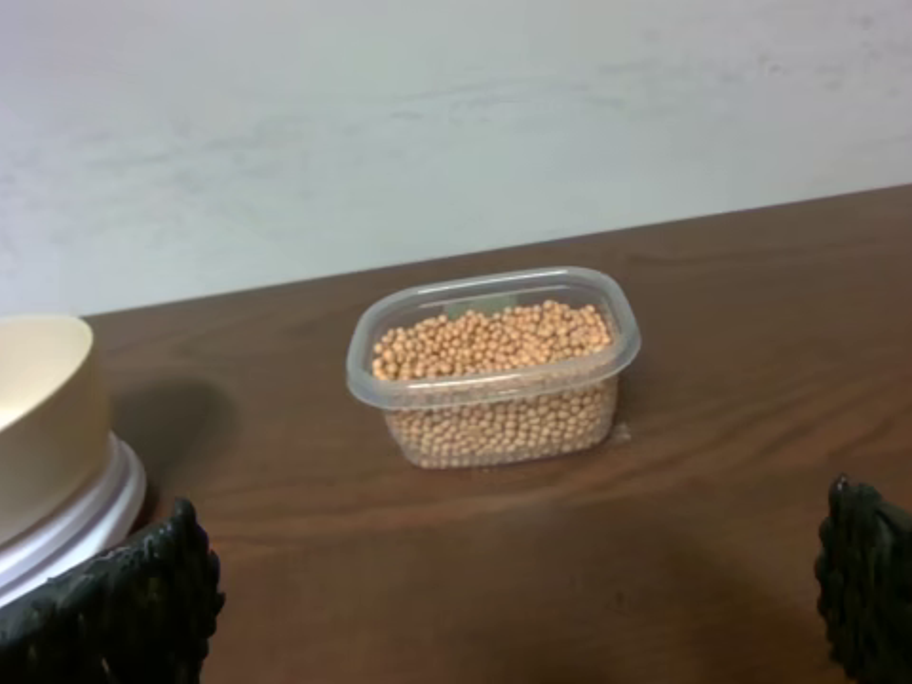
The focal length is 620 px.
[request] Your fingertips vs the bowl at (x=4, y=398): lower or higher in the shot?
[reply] The fingertips are lower in the shot.
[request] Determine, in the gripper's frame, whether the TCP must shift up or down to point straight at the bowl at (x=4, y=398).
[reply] It's down in the gripper's frame.
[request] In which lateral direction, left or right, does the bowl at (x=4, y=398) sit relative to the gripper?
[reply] Left, as far as I can tell.
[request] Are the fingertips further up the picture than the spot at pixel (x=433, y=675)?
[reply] Yes.
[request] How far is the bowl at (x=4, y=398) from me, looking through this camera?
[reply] 0.372 m, roughly.
